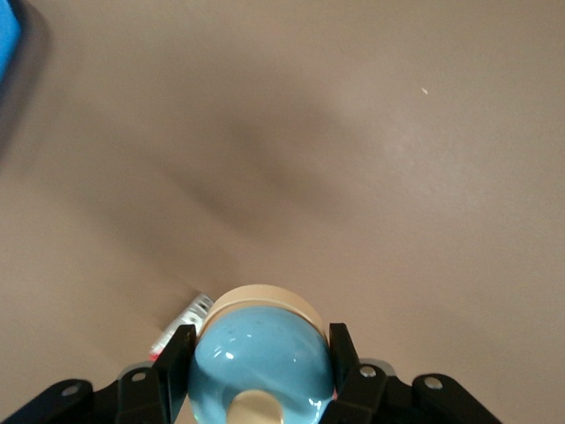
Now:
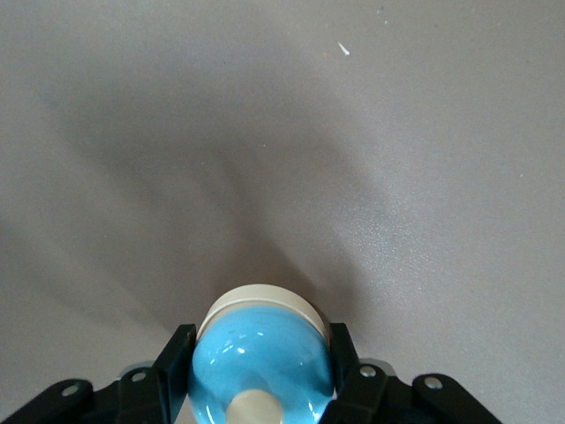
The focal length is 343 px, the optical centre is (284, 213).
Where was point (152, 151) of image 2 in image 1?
[346, 157]
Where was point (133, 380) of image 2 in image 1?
on the gripper
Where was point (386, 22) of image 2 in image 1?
[444, 76]
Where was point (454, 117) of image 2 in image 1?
[485, 110]
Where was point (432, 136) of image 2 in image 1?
[475, 121]
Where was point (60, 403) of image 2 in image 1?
on the gripper
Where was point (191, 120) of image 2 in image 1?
[361, 140]
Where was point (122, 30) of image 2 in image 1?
[325, 109]
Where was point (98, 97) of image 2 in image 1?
[319, 139]
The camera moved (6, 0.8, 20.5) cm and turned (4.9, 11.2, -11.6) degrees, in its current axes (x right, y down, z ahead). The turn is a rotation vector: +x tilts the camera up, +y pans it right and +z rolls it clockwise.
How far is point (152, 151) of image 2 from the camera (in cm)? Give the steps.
In image 1: (346, 157)
Lens distortion: small
Corrected for the turn = (346, 157) rotated by (-4.9, -11.2, 11.6) degrees = (285, 194)
Shift in x = 285 - 152 = 133 px
Pixels from centre = 285 - 284 = 1 px
Depth = (focal length · move right - pixels from centre · move ahead) / shift = (343 · 6 - 1 · 20.5) / 133 = (2058 - 20.5) / 133 = 2037.5 / 133 = 15.3 cm
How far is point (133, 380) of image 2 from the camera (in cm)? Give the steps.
In image 1: it moves with the camera, so can't triangulate
Estimated depth ≈ 10.9 cm
